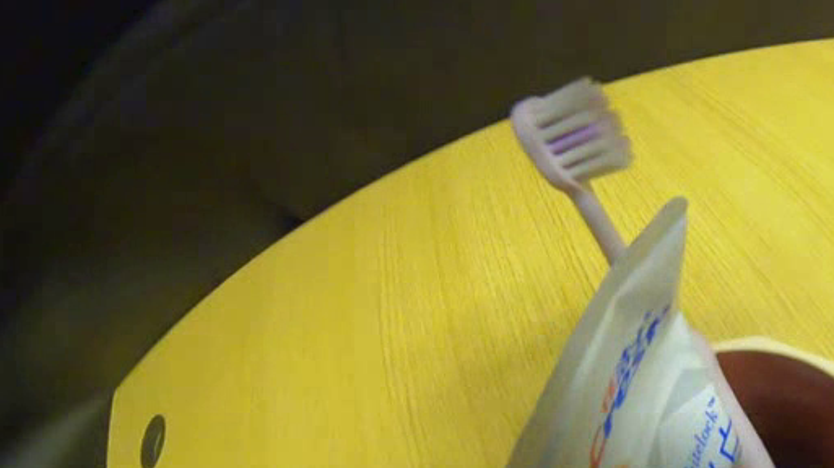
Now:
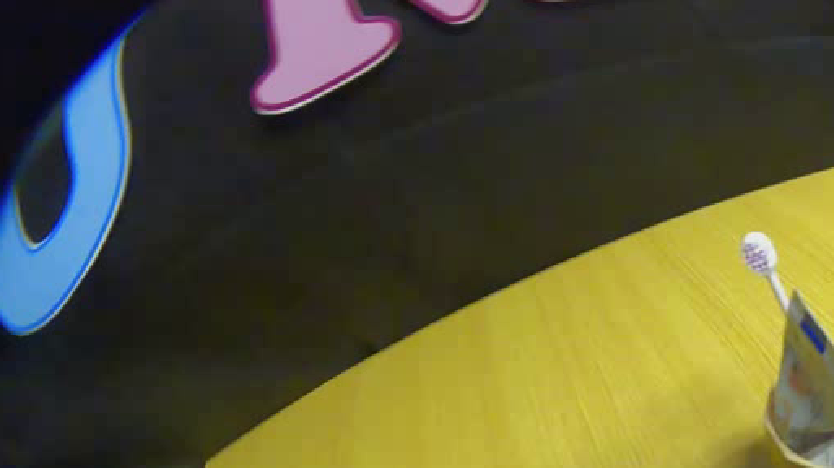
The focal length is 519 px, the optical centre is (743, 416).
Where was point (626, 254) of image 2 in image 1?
[645, 97]
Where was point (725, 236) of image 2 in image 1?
[777, 86]
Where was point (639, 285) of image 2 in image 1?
[668, 131]
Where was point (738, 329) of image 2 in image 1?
[816, 194]
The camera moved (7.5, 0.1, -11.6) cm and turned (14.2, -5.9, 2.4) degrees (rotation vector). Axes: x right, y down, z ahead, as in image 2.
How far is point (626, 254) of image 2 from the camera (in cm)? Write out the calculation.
Same point in image 1: (645, 97)
Lens distortion: too large to triangulate
Depth by eye ≈ 52.2 cm
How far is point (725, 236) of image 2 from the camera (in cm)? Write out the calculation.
Same point in image 1: (777, 86)
Lens distortion: too large to triangulate
Depth by eye ≈ 52.5 cm
